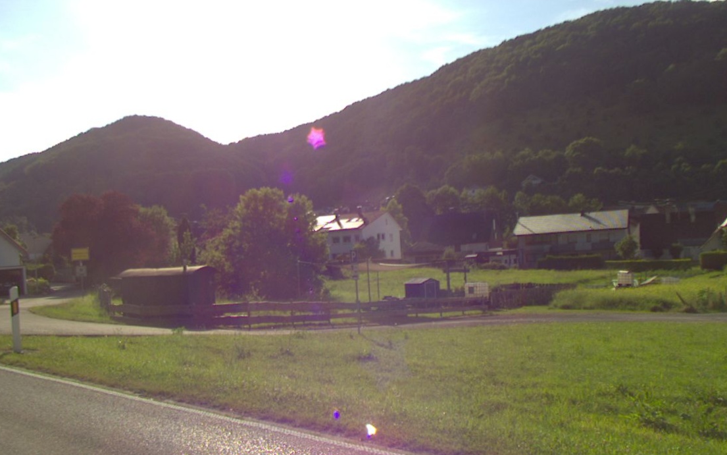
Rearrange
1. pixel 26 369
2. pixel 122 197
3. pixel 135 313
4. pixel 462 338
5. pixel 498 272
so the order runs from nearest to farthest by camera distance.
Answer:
pixel 26 369
pixel 462 338
pixel 135 313
pixel 122 197
pixel 498 272

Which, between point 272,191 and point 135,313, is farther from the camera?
point 272,191

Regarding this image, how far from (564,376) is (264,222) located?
1660 inches

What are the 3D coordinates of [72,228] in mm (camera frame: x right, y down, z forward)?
(-29560, 59, 63985)

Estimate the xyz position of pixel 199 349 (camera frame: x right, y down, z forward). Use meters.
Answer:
(-3.74, 2.70, 14.51)

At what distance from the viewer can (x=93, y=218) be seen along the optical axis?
63727 millimetres

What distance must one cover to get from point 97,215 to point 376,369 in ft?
192

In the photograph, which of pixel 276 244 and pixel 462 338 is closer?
pixel 462 338

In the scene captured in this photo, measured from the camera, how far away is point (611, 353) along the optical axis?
15.1 meters

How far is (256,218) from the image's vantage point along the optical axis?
166 feet

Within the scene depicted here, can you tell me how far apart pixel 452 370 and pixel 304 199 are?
41.5 metres

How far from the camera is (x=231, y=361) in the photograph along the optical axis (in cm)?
1323

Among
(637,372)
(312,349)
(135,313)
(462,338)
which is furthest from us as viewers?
(135,313)

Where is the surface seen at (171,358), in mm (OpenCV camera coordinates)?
(-3908, 2588, 12943)

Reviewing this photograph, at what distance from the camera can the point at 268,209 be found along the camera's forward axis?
51228mm

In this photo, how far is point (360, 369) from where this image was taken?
40.2 feet

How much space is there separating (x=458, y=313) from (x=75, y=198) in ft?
153

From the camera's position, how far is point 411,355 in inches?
567

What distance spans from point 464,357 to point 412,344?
3.71 meters

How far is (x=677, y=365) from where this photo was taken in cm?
1287

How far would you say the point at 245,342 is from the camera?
15.9 m

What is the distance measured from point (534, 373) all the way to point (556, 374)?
0.38 meters

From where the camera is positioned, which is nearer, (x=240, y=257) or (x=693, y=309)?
(x=693, y=309)
